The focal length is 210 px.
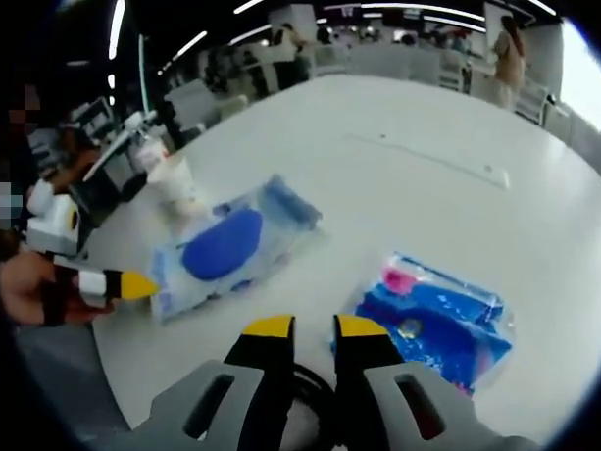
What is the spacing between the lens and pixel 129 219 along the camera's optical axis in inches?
13.44

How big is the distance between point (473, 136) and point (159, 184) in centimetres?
55.8

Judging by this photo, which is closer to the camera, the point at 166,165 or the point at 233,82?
the point at 166,165

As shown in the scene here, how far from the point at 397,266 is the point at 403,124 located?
1.051 ft

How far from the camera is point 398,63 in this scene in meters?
0.634

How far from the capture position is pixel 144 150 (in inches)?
9.56

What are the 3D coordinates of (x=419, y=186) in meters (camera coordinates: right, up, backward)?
(0.150, 0.049, -0.229)

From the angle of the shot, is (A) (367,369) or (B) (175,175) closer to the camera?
(A) (367,369)

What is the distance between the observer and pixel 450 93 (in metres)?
0.492

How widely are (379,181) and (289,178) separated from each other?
0.406 feet

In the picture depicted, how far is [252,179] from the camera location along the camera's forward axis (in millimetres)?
308

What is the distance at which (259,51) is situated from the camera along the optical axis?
257.1cm

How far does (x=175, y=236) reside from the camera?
264mm

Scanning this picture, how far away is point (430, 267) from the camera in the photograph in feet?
0.531

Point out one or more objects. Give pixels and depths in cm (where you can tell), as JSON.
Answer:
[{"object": "blue plastic packet", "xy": [435, 321], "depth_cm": 11.3}, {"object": "wipes pack", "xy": [225, 249], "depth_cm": 21.4}, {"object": "black cable coil", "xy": [308, 394]}]

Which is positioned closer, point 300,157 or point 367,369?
point 367,369

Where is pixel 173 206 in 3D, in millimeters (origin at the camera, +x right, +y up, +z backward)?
(-188, 27, -265)

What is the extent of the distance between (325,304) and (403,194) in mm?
157
